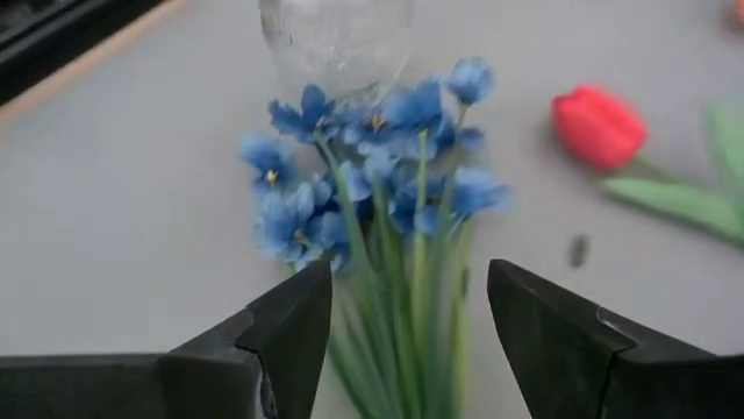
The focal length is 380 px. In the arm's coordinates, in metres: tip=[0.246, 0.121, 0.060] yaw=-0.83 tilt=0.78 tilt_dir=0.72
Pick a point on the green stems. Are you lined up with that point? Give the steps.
Green stems: at (400, 314)
Going straight down, the gripper lands at: (396, 314)
Gap right in the picture ≈ 0.002 m
Gap up in the picture ≈ -0.001 m
Picture right, in the arm's axes = (cos(yaw), sin(yaw)) = (cos(-0.83), sin(-0.83)) = (0.675, -0.738)
Picture up, in the arm's axes = (-sin(yaw), cos(yaw)) = (0.738, 0.675)
Move = gap right × picture right + gap up × picture up = 0.002 × (0.675, -0.738) + (-0.001) × (0.738, 0.675) = (0.001, -0.002) m
New position = tip + move = (0.246, 0.121) + (0.001, -0.002) = (0.247, 0.119) m
Distance to move = √(0.001² + (-0.002)²) = 0.002 m
Lined up (within 0.02 m)? 0.002 < 0.02, so yes
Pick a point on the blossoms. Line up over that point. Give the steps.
Blossoms: at (372, 163)
Going straight down, the gripper lands at: (396, 314)
Gap right in the picture ≈ -0.010 m
Gap up in the picture ≈ 0.065 m
Picture right, in the arm's axes = (cos(yaw), sin(yaw)) = (cos(-0.83), sin(-0.83)) = (0.675, -0.738)
Picture up, in the arm's axes = (-sin(yaw), cos(yaw)) = (0.738, 0.675)
Move = gap right × picture right + gap up × picture up = -0.010 × (0.675, -0.738) + 0.065 × (0.738, 0.675) = (0.041, 0.051) m
New position = tip + move = (0.246, 0.121) + (0.041, 0.051) = (0.287, 0.172) m
Distance to move = √(0.041² + 0.051²) = 0.065 m
Lined up before moving (within 0.02 m)? 0.065 ≥ 0.02, so no
